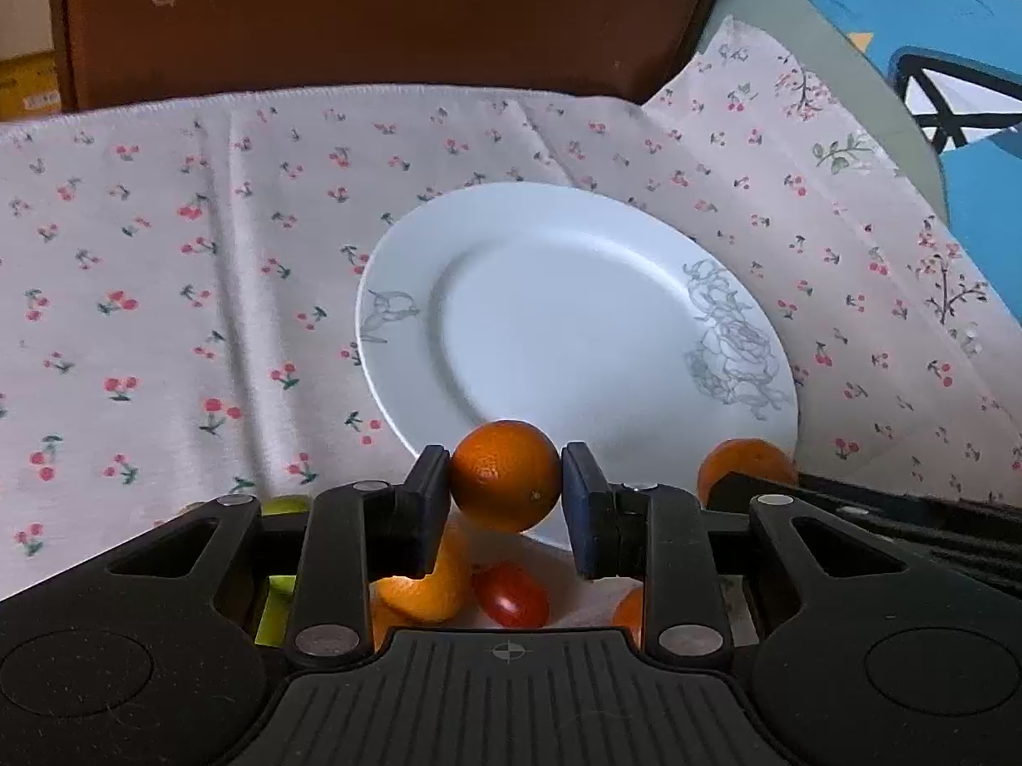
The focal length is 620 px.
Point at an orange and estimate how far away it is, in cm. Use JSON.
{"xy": [507, 464], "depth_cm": 13.9}
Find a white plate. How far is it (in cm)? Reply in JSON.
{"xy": [553, 307], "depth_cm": 28.3}
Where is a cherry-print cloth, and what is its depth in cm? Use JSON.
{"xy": [101, 318], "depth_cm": 21.7}
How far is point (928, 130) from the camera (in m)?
0.288
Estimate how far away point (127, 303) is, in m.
0.226
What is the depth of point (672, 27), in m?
0.423
